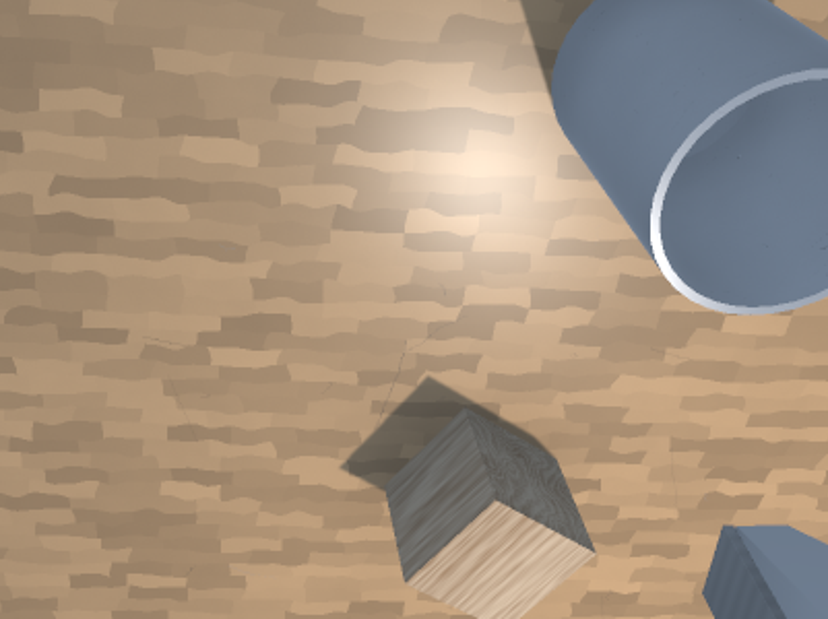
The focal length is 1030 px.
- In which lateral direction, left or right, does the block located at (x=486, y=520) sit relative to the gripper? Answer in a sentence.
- In this image, the block located at (x=486, y=520) sits on the gripper's right.
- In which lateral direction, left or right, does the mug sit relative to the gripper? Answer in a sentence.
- In this image, the mug sits on the gripper's right.
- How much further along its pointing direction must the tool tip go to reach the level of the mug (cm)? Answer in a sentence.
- The axial distance from the jaws to the mug is 25.5 centimeters.
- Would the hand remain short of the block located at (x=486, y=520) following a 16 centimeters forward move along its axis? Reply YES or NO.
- YES.
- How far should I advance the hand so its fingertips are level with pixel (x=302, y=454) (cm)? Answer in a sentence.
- Counting only the direction the gripper points, pixel (x=302, y=454) is ahead of the jaw tips by 28.8 centimeters.
